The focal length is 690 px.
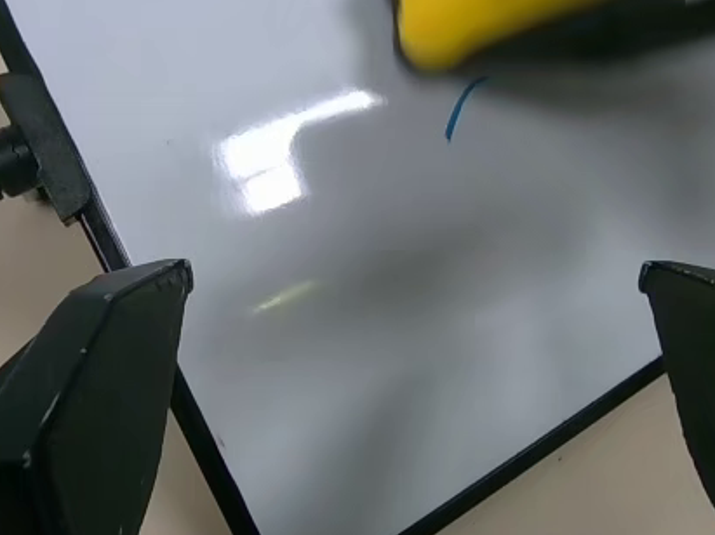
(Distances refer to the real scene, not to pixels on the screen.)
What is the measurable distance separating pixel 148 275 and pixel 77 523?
34 millimetres

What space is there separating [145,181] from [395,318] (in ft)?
0.211

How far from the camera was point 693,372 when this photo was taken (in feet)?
0.305

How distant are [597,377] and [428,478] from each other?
52 millimetres

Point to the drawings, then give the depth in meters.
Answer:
(456, 113), 0.173 meters

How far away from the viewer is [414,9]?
15.6 cm

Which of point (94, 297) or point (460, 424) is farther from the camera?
point (460, 424)

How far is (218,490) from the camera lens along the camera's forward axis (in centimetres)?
14.7

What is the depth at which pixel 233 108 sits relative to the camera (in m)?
0.155

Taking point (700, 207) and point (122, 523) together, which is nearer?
point (122, 523)

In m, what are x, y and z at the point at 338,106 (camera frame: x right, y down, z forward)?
(-0.005, -0.039, 0.164)

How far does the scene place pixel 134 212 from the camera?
14.6 cm

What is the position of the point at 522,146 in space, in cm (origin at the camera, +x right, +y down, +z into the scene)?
(4.3, -3.2, 17.8)

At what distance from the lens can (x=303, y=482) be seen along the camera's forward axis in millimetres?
152

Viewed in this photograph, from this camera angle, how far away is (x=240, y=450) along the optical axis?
0.487 ft

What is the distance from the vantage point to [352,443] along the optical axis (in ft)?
0.513

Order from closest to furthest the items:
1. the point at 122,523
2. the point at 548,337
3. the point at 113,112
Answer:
the point at 122,523 → the point at 113,112 → the point at 548,337
